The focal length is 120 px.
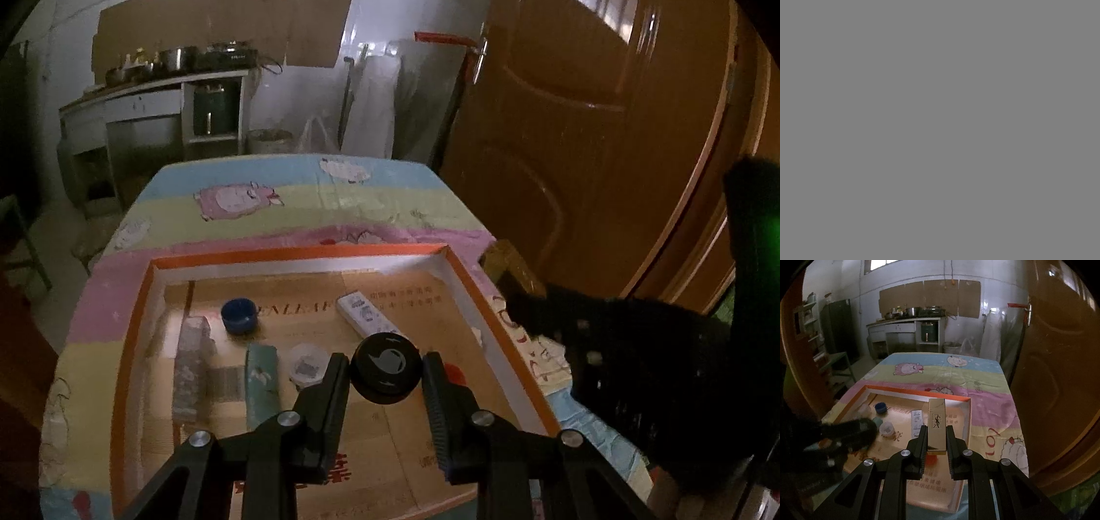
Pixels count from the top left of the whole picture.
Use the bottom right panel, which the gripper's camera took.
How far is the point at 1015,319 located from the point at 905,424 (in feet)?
4.778

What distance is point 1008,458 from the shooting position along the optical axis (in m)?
0.188

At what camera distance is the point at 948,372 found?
42.1 centimetres

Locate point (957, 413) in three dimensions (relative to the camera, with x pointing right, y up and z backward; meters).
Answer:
(0.044, -0.036, -0.272)

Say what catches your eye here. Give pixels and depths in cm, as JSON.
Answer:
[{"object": "gold rectangular lipstick case", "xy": [936, 422], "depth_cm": 11.9}]

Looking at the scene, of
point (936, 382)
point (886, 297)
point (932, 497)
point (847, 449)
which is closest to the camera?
point (847, 449)

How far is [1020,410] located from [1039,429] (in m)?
0.311

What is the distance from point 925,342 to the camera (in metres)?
1.614

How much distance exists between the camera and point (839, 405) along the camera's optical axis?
296 millimetres

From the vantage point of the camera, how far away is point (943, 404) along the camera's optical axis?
13.2cm

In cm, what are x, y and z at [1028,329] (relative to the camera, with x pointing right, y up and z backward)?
(66.9, 49.8, -61.7)

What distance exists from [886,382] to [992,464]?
1.277 feet

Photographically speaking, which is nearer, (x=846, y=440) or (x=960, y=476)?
(x=960, y=476)

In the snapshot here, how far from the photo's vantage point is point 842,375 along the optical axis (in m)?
1.477

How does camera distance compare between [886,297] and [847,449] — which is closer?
[847,449]

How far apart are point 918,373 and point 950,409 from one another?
201mm

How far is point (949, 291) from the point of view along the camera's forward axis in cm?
137.8

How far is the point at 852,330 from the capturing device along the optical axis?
1.917 m
